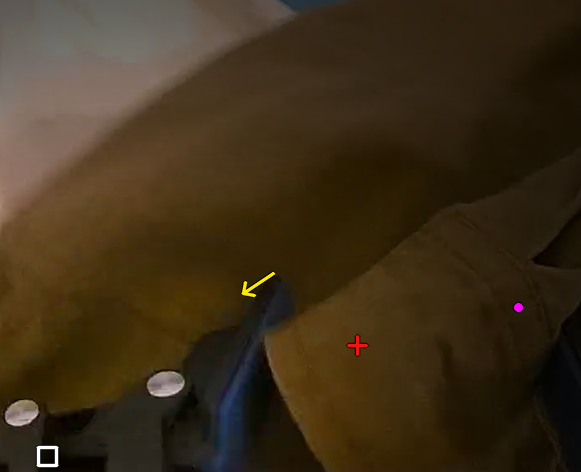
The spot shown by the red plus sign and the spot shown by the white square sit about 60 mm from each other.
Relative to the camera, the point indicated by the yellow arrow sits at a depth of 131 mm.
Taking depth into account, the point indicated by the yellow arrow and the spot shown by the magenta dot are 68 mm apart.
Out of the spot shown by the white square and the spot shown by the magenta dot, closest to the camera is the spot shown by the white square.
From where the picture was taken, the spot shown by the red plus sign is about 97 mm away.
